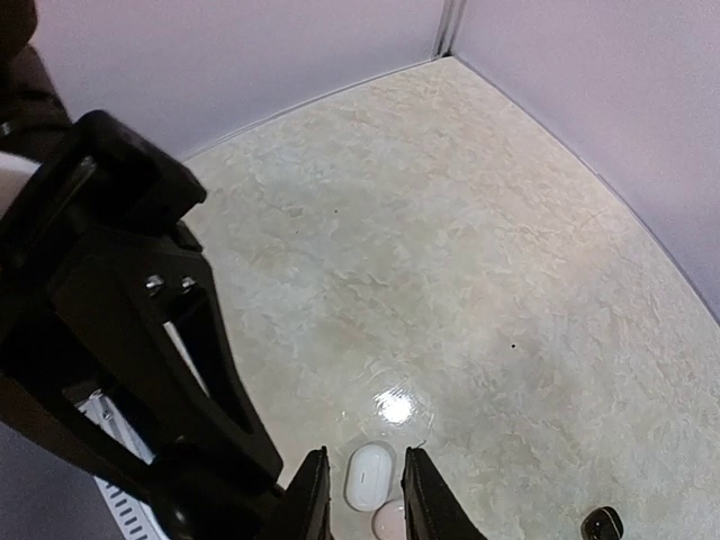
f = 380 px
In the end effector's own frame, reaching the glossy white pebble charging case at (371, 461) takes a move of 0.9 centimeters right, 21.6 centimeters down and 16.2 centimeters forward.
